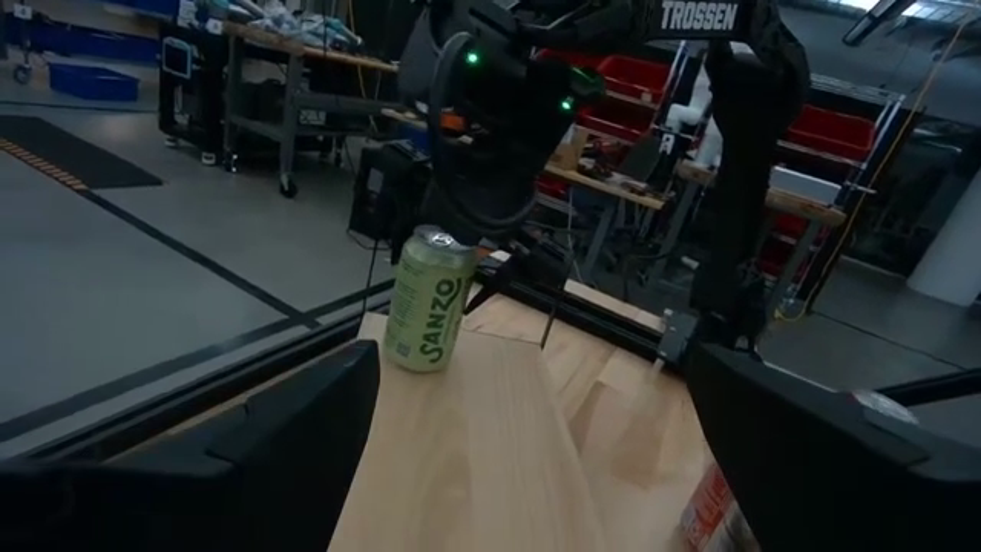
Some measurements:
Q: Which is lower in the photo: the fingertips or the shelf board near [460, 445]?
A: The shelf board near [460, 445].
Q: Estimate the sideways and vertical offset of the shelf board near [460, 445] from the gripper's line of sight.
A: 3.7 centimeters to the left, 19.7 centimeters down.
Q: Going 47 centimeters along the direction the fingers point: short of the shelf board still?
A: No.
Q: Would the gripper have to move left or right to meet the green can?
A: Left.
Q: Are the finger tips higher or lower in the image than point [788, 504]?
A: Higher.
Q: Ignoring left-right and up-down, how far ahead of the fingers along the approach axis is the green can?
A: 29.7 centimeters.
